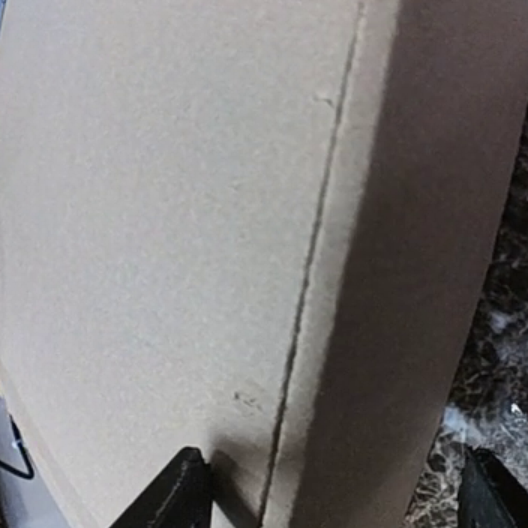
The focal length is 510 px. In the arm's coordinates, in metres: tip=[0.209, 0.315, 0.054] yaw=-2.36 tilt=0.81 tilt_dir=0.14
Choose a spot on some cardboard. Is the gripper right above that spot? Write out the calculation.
Cardboard: at (254, 108)
Spot straight below the gripper: (337, 475)
Gap right in the picture ≈ -0.005 m
Gap up in the picture ≈ 0.069 m
Picture right, in the arm's axes = (cos(yaw), sin(yaw)) = (cos(-2.36), sin(-2.36)) = (-0.710, -0.704)
Picture up, in the arm's axes = (-sin(yaw), cos(yaw)) = (0.704, -0.710)
Move = gap right * picture right + gap up * picture up = -0.005 * (-0.710, -0.704) + 0.069 * (0.704, -0.710) = (0.052, -0.045) m
Target = tip + move = (0.209, 0.315) + (0.052, -0.045) = (0.261, 0.270) m
Length of the move = sqrt(0.052^2 + (-0.045)^2) = 0.069 m
Lined up (within 0.02 m)? 0.069 >= 0.02, so no
